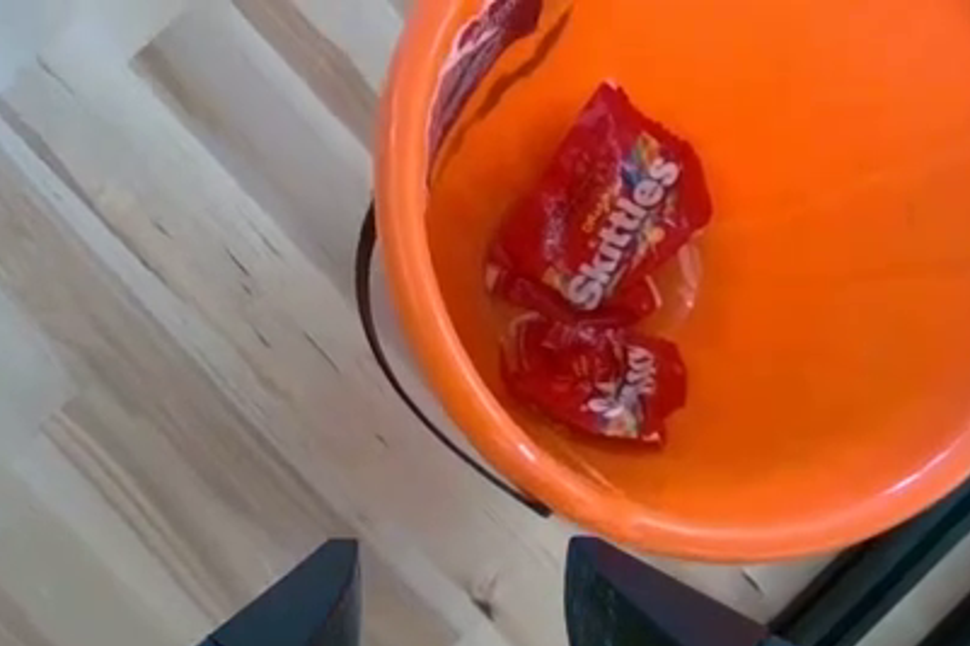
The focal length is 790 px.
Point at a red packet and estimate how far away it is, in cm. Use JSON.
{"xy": [618, 206], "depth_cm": 27.8}
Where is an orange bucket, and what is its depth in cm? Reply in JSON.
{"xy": [886, 119], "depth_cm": 21.5}
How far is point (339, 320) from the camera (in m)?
0.299
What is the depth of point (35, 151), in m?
0.284
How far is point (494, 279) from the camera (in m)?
0.293
